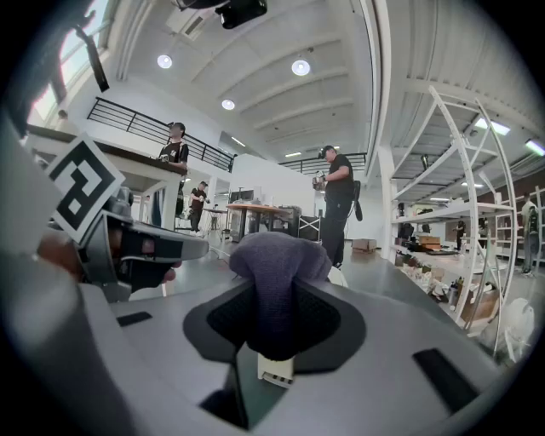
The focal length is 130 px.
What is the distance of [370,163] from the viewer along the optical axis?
10.843ft

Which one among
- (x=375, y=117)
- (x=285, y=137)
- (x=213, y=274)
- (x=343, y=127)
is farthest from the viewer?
(x=285, y=137)

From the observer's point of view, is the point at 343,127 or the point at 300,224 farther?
the point at 343,127

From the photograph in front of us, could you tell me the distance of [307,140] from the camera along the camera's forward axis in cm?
677.1

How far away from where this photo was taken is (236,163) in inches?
225.75

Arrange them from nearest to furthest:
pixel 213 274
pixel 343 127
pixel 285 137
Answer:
pixel 213 274 < pixel 343 127 < pixel 285 137

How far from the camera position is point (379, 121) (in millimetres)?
1742

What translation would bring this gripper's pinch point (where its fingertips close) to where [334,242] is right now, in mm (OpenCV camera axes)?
(710, 278, 1275)

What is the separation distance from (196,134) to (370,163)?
678.4cm

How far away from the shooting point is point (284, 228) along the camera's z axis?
8.716ft

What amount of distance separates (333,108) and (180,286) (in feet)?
23.34

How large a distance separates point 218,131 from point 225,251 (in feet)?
19.74

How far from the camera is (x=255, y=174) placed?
4.97m

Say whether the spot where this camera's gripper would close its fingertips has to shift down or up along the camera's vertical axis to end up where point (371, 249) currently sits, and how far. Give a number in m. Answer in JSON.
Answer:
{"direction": "down", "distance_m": 0.771}

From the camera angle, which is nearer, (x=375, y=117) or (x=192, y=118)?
(x=375, y=117)

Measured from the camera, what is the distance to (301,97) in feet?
13.80

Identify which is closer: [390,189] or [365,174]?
[390,189]

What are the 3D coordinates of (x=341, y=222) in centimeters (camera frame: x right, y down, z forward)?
(78.8, 10.5, 139.1)

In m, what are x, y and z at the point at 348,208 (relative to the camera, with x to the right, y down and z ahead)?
(0.899, -0.065, 1.402)

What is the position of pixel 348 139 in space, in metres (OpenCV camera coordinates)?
(4.121, -4.082, 5.845)

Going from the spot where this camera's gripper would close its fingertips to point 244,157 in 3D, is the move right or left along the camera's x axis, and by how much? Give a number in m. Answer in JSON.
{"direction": "left", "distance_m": 1.292}

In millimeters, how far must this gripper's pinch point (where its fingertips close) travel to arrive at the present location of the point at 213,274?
1255

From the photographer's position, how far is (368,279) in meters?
1.13

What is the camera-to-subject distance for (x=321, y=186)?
1586 mm

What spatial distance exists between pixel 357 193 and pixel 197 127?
645.8cm

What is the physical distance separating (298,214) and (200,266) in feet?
8.08

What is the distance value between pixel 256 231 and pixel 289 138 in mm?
6783
